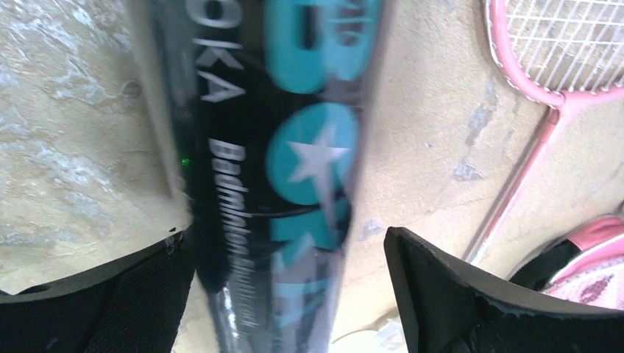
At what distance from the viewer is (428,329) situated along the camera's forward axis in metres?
0.108

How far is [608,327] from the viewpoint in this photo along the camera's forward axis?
4.5 centimetres

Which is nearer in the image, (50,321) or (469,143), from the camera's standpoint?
(50,321)

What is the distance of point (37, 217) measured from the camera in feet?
0.438

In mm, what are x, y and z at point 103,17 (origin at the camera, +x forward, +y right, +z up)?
(100, -68, 52)

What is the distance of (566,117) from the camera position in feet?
0.588

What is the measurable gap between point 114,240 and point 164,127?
2.67 inches

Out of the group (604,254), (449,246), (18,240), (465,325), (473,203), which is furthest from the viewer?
(604,254)

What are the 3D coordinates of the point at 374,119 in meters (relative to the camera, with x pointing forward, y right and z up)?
(0.154, 0.028, 0.029)

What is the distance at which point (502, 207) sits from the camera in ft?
0.774

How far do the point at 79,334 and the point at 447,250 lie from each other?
0.793 feet

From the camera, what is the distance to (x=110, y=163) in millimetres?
129

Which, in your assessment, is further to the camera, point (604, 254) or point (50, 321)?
point (604, 254)

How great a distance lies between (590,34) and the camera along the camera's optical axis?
16.1cm

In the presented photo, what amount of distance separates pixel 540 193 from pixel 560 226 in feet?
0.243

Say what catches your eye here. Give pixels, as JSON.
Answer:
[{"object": "black tube", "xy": [272, 147]}]

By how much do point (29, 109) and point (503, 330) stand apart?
157 millimetres

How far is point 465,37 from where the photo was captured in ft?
0.464
